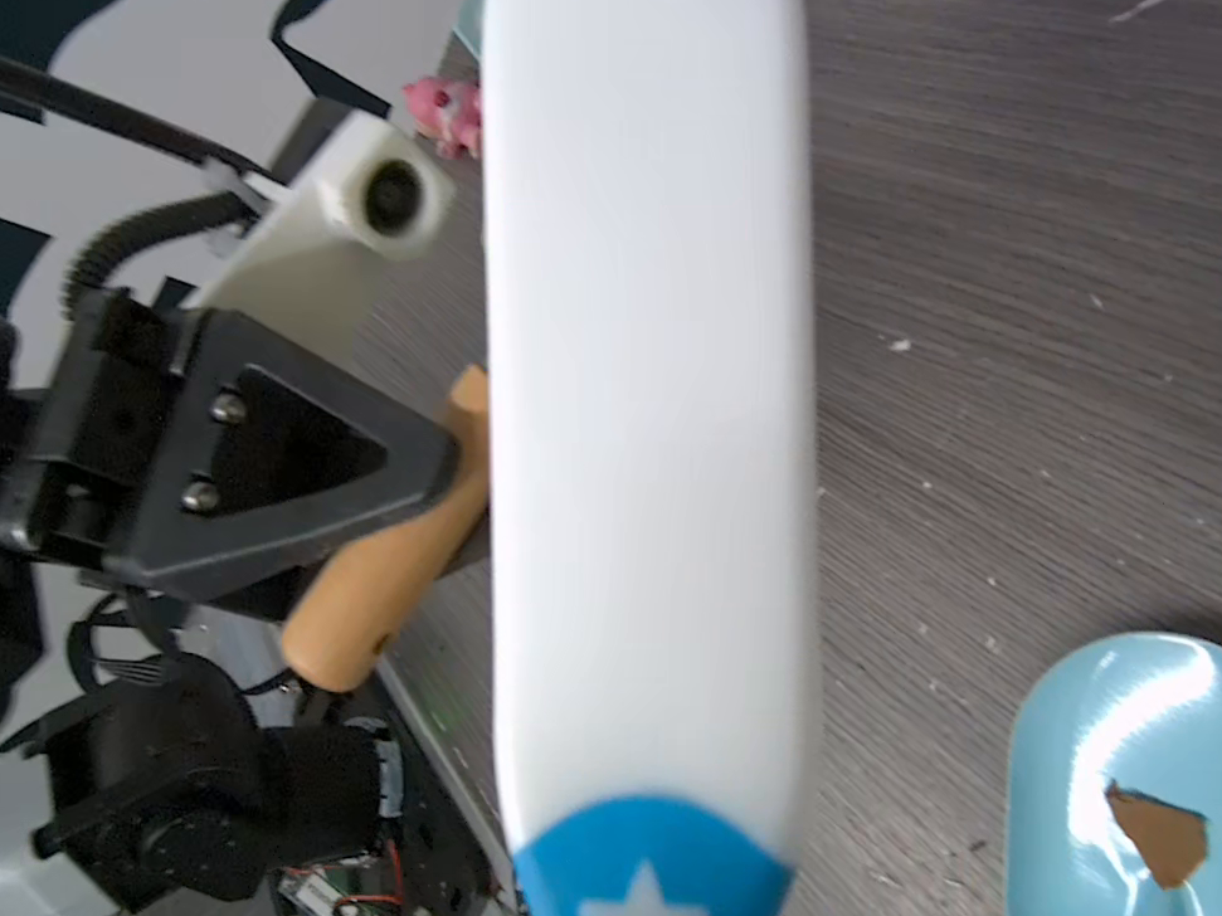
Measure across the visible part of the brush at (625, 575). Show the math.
True span ≈ 3.0 cm
Edges: (492, 578), (814, 571)
Apparent span = √((814 − 492)² + (578 − 571)²) = 322 px
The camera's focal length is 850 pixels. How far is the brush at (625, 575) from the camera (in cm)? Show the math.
Distance from the camera = focal length × true span / apparent span = 850 × 3.0 / 322 = 7.9 cm
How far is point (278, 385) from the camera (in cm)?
20.5
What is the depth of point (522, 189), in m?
0.08
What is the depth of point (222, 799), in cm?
36.0
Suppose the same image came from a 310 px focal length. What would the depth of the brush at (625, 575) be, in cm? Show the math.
Distance from the camera = focal length × true span / apparent span = 310 × 3.0 / 322 = 2.9 cm
